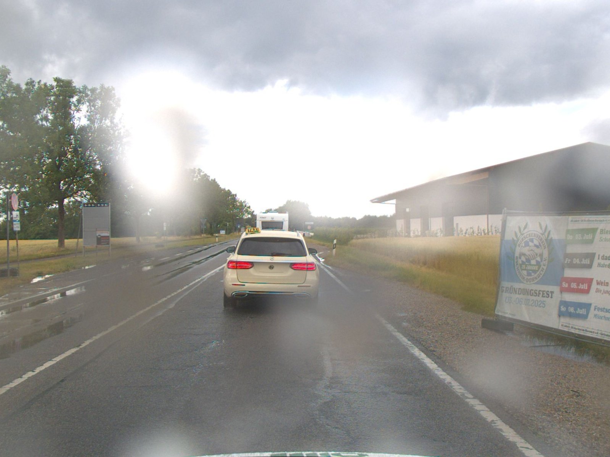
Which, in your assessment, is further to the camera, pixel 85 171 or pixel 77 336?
pixel 85 171

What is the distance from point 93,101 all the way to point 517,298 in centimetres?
4420

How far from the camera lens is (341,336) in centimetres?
894

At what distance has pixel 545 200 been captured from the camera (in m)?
70.9

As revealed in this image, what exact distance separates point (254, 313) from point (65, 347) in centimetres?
370

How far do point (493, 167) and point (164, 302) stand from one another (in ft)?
205

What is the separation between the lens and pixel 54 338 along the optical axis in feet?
28.4

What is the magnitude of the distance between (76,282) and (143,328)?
11.4 metres

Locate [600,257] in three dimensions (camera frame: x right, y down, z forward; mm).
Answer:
(4174, 391, 8838)

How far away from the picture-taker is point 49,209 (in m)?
47.5

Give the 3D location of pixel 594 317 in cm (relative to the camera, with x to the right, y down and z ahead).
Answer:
(409, 119, 883)

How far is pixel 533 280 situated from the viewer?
1014cm

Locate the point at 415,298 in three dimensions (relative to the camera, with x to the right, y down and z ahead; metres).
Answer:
(2.66, 1.61, 14.92)

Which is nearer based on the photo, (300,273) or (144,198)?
(300,273)

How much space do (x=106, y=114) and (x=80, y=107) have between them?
285 inches

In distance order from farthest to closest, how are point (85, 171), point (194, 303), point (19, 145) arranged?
point (85, 171)
point (19, 145)
point (194, 303)

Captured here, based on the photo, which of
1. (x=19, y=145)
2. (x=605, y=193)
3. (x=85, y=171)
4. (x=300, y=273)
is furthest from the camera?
(x=605, y=193)

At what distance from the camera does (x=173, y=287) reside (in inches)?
634

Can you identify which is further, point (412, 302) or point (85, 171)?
point (85, 171)

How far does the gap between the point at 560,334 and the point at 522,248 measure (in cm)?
146

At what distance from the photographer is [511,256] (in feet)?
34.9

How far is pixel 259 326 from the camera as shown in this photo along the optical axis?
1033 cm

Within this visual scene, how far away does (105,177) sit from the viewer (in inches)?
1954
